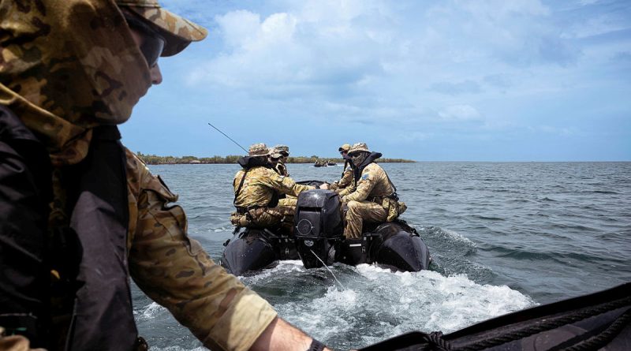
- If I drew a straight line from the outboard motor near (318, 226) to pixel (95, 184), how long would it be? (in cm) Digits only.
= 305.0
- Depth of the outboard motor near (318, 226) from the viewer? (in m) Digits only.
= 4.710
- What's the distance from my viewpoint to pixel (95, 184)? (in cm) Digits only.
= 178.4
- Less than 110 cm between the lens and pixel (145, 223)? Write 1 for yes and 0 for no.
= 0
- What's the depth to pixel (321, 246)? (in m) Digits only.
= 4.763
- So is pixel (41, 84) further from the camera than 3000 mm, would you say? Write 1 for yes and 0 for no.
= 0
